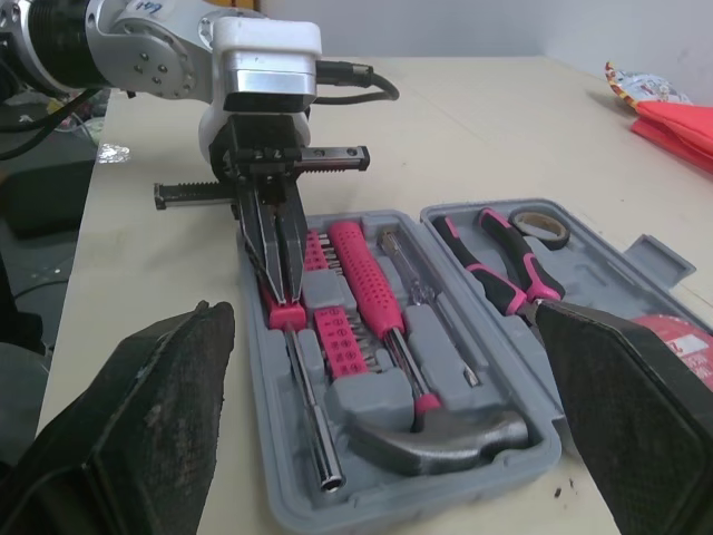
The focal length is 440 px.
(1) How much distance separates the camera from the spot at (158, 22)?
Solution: From where the picture was taken, the spot at (158, 22) is about 0.239 meters away.
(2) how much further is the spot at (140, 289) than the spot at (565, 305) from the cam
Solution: Along the optical axis, the spot at (140, 289) is offset behind the spot at (565, 305) by 0.151 meters.
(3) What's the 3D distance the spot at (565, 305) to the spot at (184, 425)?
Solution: The spot at (565, 305) and the spot at (184, 425) are 0.077 meters apart.
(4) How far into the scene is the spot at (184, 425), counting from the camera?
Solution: Along the camera's viewing axis, the spot at (184, 425) is 0.068 meters out.
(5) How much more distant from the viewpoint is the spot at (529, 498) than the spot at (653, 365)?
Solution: Taking the spot at (653, 365) as the reference, the spot at (529, 498) is farther away by 0.109 meters.
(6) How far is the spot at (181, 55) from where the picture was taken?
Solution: Seen from the camera, the spot at (181, 55) lies at a depth of 0.249 meters.
